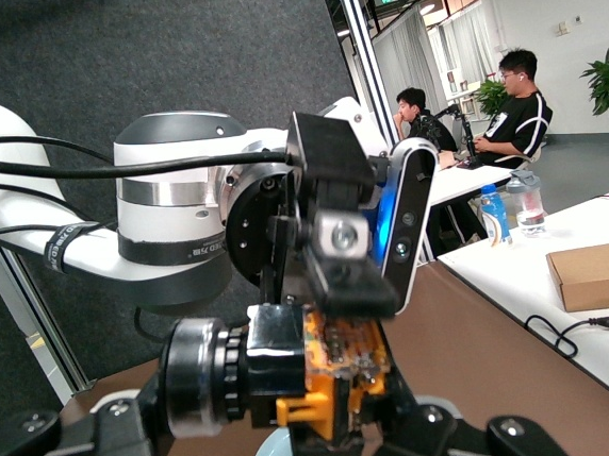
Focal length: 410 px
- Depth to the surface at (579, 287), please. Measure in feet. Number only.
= 3
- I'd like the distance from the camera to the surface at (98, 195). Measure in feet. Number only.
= 4
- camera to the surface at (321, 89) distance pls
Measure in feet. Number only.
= 4
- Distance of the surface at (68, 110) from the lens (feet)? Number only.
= 4
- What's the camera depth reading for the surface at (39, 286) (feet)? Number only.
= 4
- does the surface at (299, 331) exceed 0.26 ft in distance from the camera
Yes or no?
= Yes
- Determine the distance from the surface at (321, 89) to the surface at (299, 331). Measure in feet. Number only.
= 4
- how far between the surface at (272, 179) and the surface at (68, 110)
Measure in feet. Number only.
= 4
